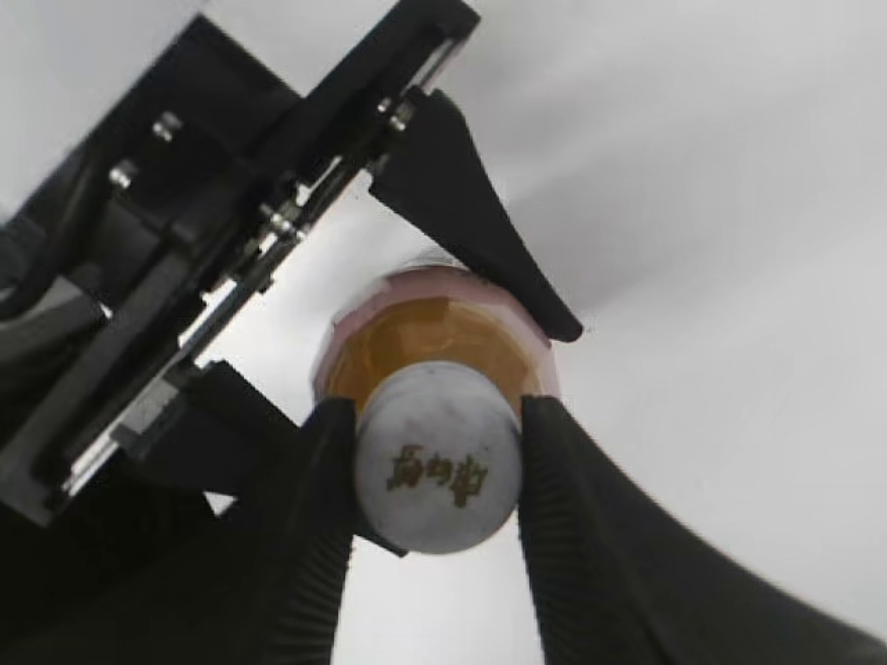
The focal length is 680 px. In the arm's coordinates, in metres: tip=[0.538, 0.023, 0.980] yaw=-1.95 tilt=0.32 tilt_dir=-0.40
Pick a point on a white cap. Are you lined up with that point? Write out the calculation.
White cap: pixel (437, 474)
Spot straight below the gripper: (440, 449)
Offset right in the picture ≈ 0.000 m
Offset up in the picture ≈ 0.001 m
Picture right, in the arm's axes = (cos(yaw), sin(yaw)) = (cos(-1.95), sin(-1.95)) = (-0.370, -0.929)
Picture up, in the arm's axes = (-sin(yaw), cos(yaw)) = (0.929, -0.370)
Move = offset right × picture right + offset up × picture up = 0.000 × (-0.370, -0.929) + 0.001 × (0.929, -0.370) = (0.001, 0.000) m
Goal = tip + move = (0.538, 0.023) + (0.001, 0.000) = (0.539, 0.023) m
Distance to move = √(0.001² + 0.000²) = 0.001 m
Lined up (within 0.02 m)? 0.001 < 0.02, so yes
